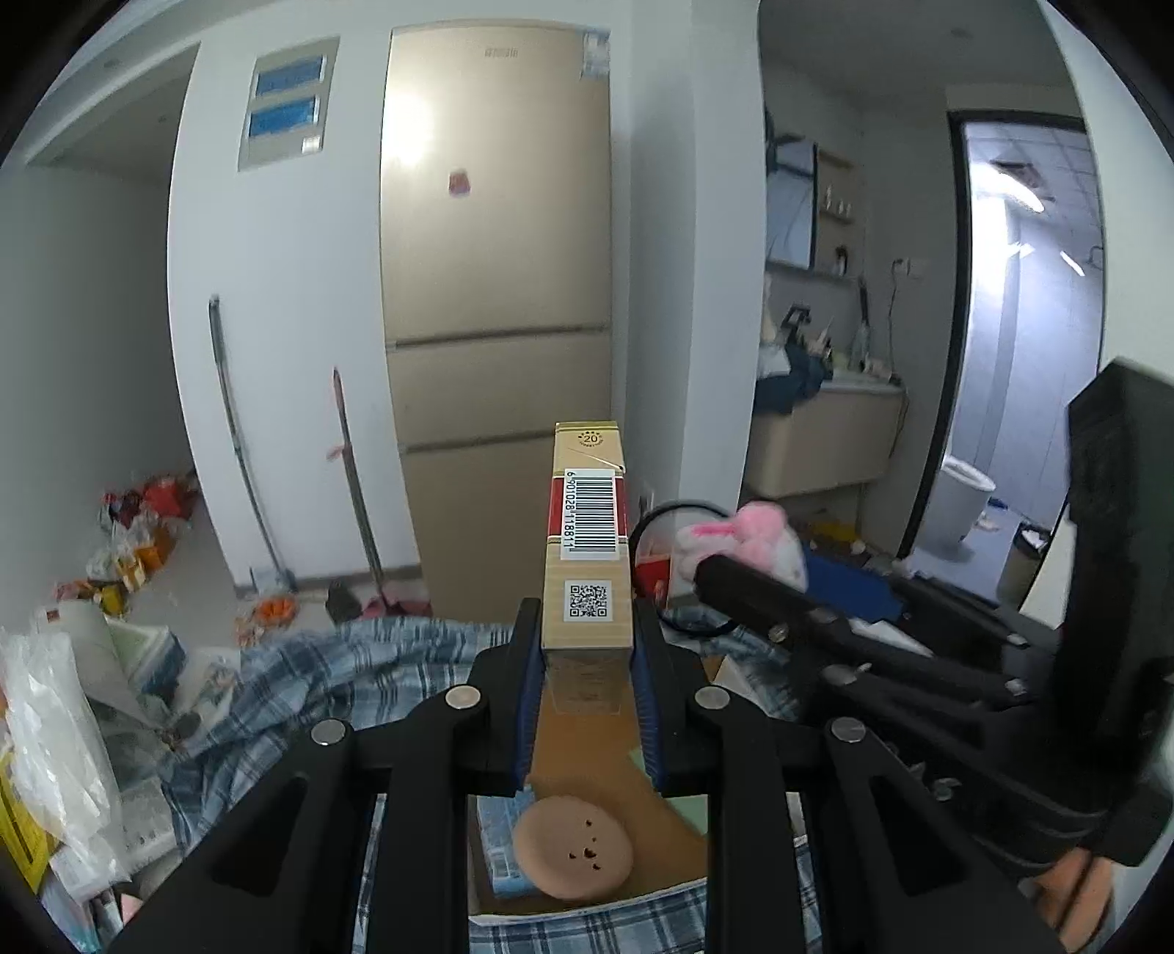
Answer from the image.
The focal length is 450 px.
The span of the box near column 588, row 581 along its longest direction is 4 inches.
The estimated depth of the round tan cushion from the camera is 9 inches.
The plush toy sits 6 inches from the camera.
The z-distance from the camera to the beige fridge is 31 inches.
